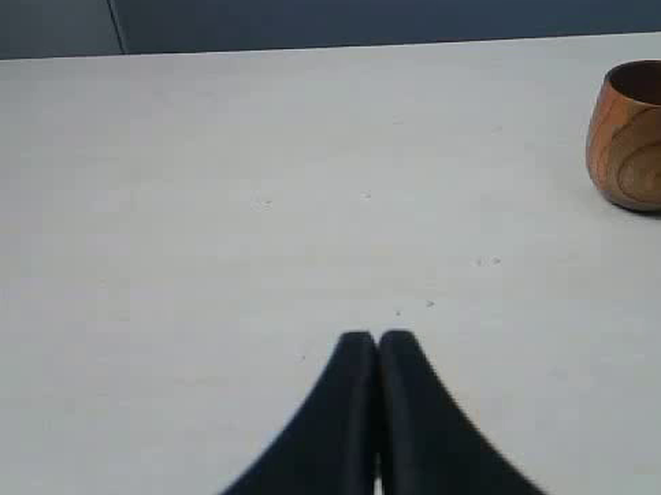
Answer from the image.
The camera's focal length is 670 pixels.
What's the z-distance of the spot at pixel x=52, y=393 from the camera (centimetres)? Roughly 34.2 centimetres.
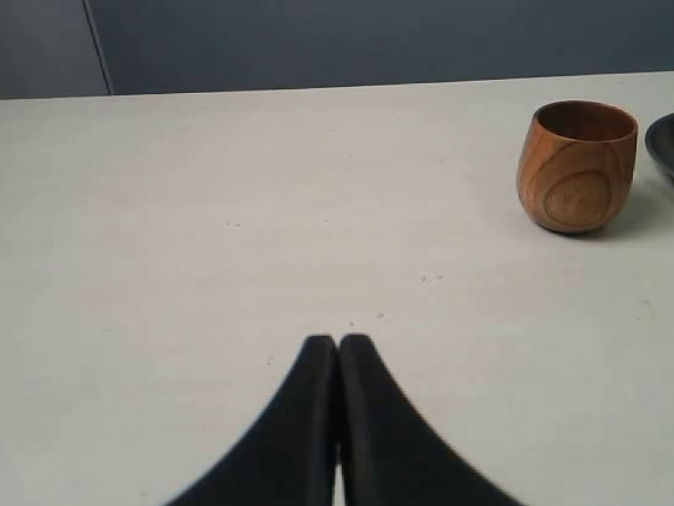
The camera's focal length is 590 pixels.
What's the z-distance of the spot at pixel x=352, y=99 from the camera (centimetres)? Roughly 63.5 centimetres.
